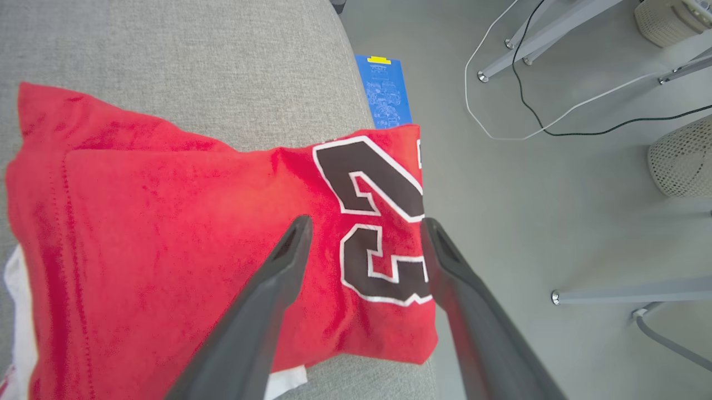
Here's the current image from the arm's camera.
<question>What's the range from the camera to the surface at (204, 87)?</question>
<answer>7.5 inches</answer>
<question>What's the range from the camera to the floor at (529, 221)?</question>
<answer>34.7 inches</answer>
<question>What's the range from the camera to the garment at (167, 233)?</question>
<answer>6.1 inches</answer>
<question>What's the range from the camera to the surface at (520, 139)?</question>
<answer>38.5 inches</answer>
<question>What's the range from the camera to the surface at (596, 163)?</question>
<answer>40.4 inches</answer>
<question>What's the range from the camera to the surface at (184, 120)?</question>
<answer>7.1 inches</answer>
